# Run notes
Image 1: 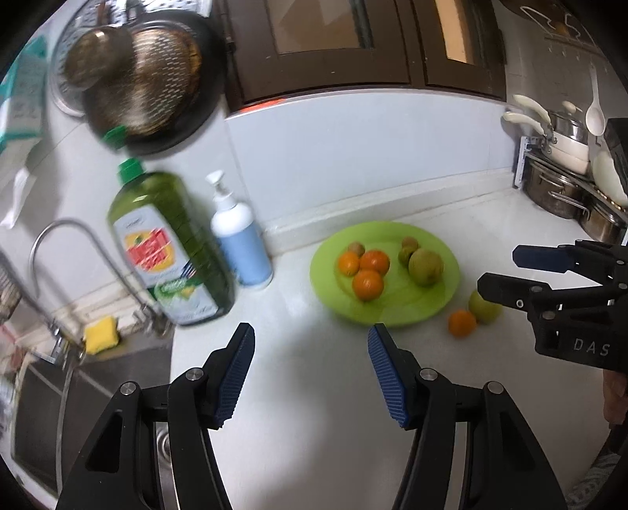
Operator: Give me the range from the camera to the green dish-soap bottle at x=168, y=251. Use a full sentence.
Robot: As far as I can tell, the green dish-soap bottle at x=168, y=251 is 247 millimetres from the camera.
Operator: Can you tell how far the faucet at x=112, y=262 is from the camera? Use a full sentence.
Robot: From the lens, the faucet at x=112, y=262 is about 262 millimetres away.
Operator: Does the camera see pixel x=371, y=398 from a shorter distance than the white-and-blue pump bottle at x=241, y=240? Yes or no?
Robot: Yes
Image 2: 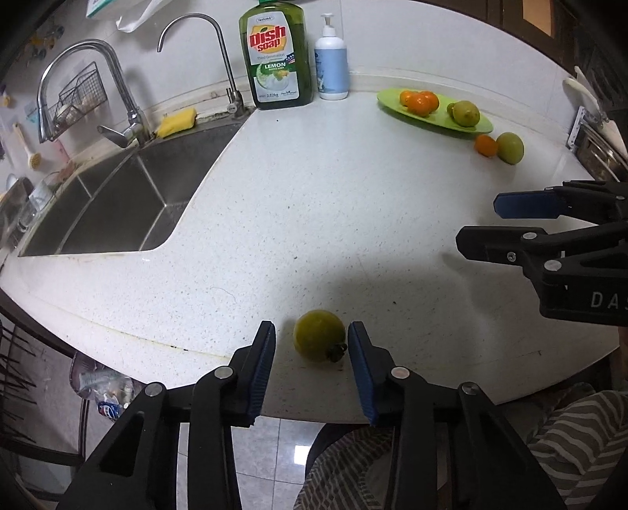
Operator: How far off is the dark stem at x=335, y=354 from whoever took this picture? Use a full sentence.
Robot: Seen from the camera, the dark stem at x=335, y=354 lies at a depth of 110 millimetres.
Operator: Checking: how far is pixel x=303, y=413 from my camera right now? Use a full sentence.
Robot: The depth of pixel x=303, y=413 is 115 millimetres.
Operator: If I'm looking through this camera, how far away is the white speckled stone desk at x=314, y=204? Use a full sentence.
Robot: The distance between the camera and the white speckled stone desk at x=314, y=204 comes out to 207 millimetres.
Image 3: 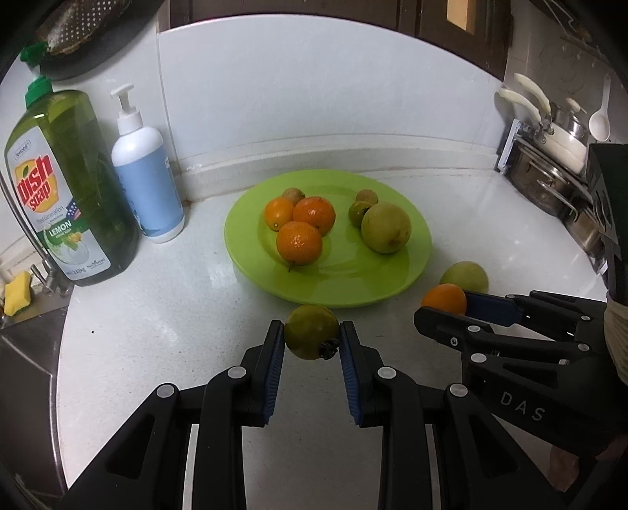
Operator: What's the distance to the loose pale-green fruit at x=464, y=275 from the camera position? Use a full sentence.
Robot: From the viewpoint of this photo, the loose pale-green fruit at x=464, y=275 is 179 millimetres away.
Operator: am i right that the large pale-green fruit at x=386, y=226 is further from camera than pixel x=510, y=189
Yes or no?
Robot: No
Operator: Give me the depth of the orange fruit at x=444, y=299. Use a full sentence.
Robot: Along the camera's viewing axis, the orange fruit at x=444, y=299 is 139 millimetres out.
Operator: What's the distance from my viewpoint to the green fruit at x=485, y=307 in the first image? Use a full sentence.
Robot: The distance between the camera and the green fruit at x=485, y=307 in the first image comes out to 232 millimetres.
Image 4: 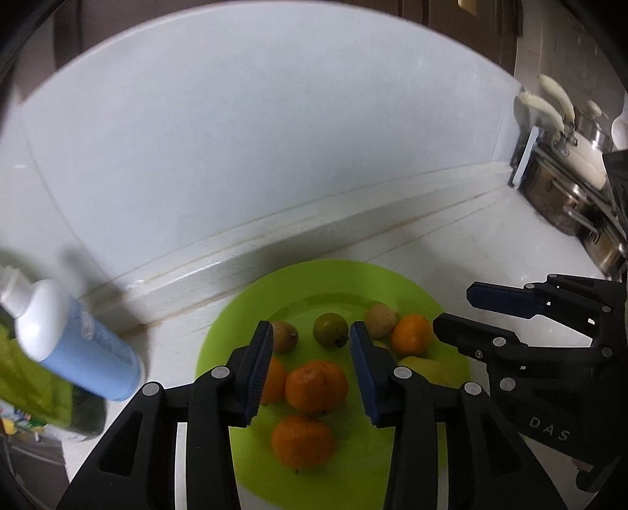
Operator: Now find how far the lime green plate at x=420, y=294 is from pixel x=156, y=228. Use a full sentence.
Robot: Between pixel x=156, y=228 and the lime green plate at x=420, y=294, the distance is 238 millimetres.
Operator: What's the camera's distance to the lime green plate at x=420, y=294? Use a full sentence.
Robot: The lime green plate at x=420, y=294 is at a depth of 206 millimetres.
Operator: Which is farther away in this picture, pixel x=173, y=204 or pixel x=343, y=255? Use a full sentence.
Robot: Ranking pixel x=173, y=204 and pixel x=343, y=255 by depth, the farther comes out as pixel x=343, y=255.
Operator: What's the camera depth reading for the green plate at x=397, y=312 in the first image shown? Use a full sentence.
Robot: The green plate at x=397, y=312 in the first image shown is at a depth of 280 millimetres.
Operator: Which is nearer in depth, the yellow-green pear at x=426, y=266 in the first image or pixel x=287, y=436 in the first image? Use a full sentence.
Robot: Out of the yellow-green pear at x=426, y=266 in the first image and pixel x=287, y=436 in the first image, closest to the camera is pixel x=287, y=436 in the first image.
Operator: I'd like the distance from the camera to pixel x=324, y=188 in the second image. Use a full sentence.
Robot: Pixel x=324, y=188 in the second image is at a depth of 220 millimetres.
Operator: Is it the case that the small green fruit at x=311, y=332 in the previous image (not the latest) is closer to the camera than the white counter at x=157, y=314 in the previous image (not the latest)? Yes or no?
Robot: Yes
